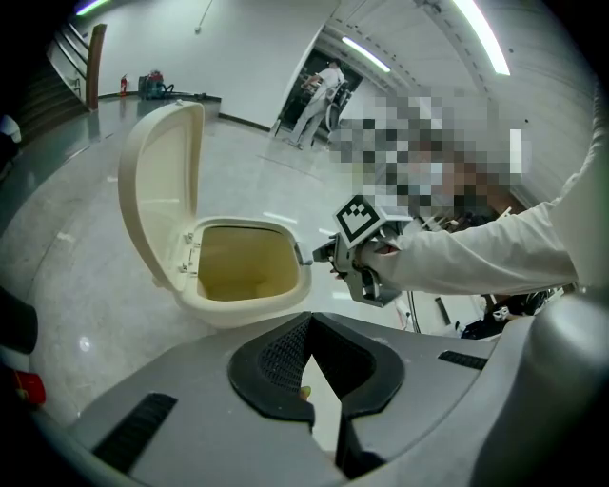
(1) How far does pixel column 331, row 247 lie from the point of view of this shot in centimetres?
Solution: 24.7 centimeters.
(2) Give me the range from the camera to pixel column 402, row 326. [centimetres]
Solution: 83.5 centimeters.
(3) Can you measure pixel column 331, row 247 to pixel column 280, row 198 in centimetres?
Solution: 97.5 centimeters.
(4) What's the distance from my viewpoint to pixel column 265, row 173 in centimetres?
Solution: 126.1 centimeters.
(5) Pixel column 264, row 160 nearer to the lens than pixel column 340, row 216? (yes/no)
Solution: No.
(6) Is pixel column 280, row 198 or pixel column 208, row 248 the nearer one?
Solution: Pixel column 208, row 248.
